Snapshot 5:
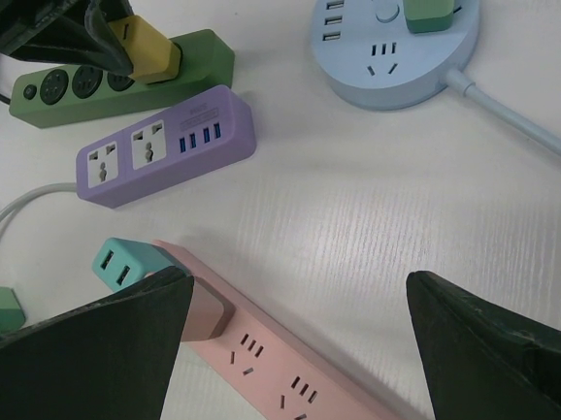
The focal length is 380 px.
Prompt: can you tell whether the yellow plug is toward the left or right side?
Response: left

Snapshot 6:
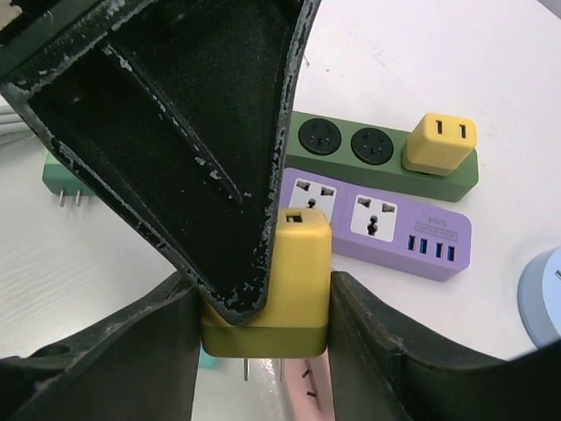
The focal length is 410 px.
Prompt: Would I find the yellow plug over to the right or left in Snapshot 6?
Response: right

